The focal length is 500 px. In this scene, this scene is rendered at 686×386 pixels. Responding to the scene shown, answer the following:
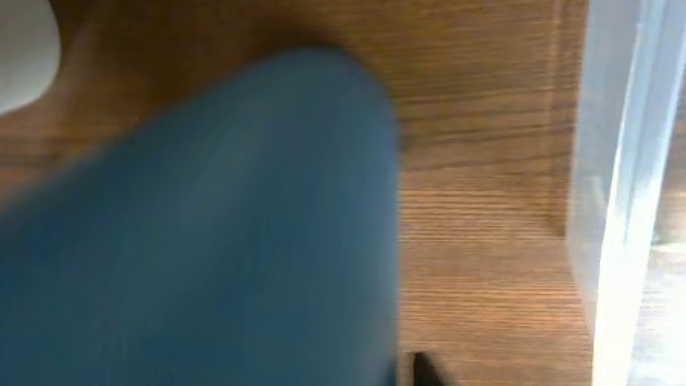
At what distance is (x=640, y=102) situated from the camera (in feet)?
0.296

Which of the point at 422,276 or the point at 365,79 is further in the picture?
the point at 422,276

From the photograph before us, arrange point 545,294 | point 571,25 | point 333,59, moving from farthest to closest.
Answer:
point 545,294
point 333,59
point 571,25

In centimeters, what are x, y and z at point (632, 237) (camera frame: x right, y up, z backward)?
(6.2, -0.9, -10.1)

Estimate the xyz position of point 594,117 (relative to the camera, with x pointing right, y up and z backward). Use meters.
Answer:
(0.097, 0.029, -0.185)

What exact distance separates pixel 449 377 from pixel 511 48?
16.1 centimetres

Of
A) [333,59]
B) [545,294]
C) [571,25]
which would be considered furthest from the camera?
[545,294]

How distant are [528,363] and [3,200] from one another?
27.0cm

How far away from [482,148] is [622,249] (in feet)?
0.331

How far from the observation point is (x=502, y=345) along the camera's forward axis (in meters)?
0.233

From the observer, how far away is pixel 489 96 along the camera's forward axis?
0.190 meters

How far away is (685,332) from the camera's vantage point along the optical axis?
0.212 metres

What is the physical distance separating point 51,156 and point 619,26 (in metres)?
0.248

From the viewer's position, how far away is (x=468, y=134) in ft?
0.649

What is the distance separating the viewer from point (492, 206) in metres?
0.207

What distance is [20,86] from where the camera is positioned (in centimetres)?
20.7

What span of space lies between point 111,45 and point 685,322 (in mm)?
276

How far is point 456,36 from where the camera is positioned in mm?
185

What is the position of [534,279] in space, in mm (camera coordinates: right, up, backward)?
(86, -38, -216)

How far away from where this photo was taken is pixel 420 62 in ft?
0.627

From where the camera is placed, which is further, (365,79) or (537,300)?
(537,300)

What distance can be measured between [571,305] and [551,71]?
0.348 feet

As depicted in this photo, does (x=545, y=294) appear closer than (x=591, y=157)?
No
